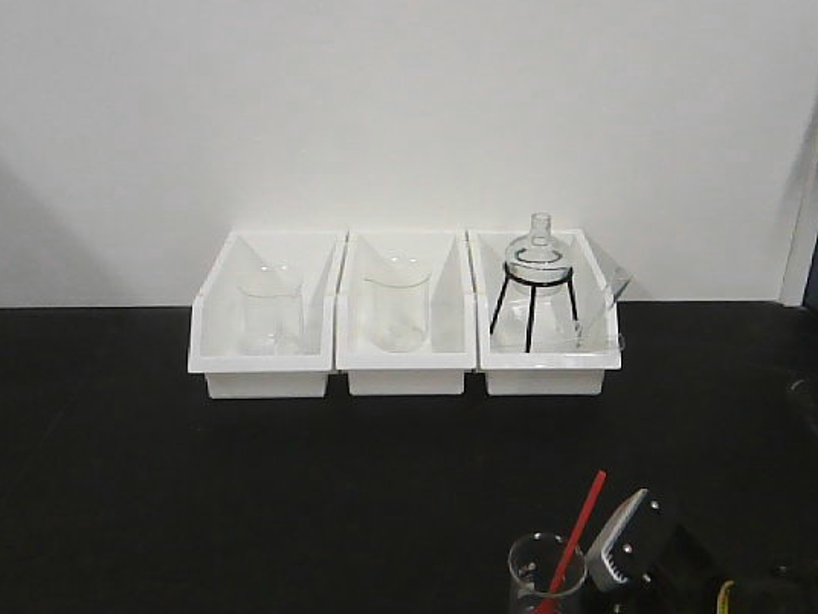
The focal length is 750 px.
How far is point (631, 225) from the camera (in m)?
1.003
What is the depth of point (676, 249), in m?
1.029
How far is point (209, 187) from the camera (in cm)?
97.1
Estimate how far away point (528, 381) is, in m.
0.845
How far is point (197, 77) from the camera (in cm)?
92.0
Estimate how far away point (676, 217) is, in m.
1.006
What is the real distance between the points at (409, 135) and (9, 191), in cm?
52.1
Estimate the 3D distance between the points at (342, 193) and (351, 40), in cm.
19.6
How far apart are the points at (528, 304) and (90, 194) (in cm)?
59.8
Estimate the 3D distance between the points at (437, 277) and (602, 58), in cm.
35.2
